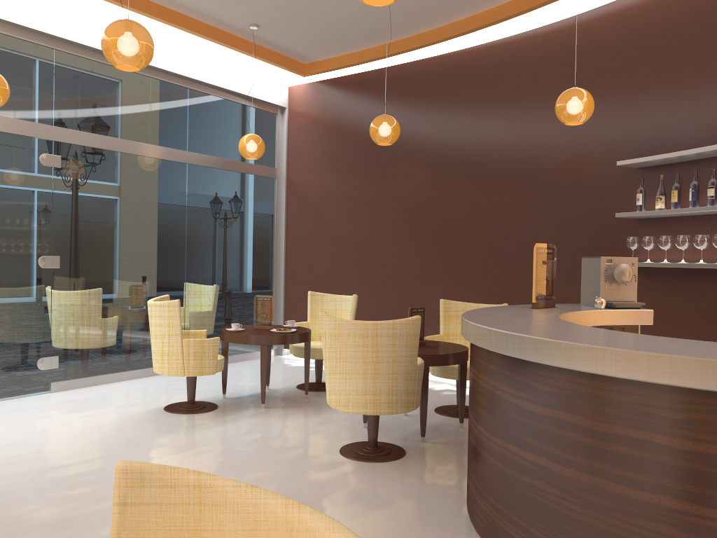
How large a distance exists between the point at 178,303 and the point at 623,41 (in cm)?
457

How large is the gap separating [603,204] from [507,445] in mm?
3745

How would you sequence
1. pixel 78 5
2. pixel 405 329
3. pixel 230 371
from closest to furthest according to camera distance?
1. pixel 405 329
2. pixel 78 5
3. pixel 230 371

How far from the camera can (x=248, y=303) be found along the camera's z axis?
8.35m

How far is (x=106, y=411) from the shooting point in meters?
5.49

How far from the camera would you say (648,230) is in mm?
5369

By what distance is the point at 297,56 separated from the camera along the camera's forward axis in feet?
26.4

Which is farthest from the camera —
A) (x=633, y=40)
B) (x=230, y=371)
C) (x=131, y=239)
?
(x=230, y=371)

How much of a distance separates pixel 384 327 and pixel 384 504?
1100 millimetres

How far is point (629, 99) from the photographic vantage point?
18.2ft

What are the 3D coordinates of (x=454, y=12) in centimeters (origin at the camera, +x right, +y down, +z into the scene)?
(101, -269, 654)

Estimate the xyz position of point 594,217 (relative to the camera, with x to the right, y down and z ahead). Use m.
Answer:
(2.22, -0.48, 5.84)

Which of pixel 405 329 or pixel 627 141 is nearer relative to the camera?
pixel 405 329

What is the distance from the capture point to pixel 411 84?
7531 millimetres

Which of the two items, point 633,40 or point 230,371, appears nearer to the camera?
point 633,40

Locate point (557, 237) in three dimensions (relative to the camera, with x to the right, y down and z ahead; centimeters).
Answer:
(198, -32, 617)

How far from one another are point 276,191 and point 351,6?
3.01 metres

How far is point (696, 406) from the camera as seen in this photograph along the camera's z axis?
2.01m

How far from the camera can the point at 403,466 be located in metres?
4.19

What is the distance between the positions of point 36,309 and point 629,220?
18.5 ft

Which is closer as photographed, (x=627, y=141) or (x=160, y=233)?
(x=627, y=141)

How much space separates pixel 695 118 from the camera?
4.98 m

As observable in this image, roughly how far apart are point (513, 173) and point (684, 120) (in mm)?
1833
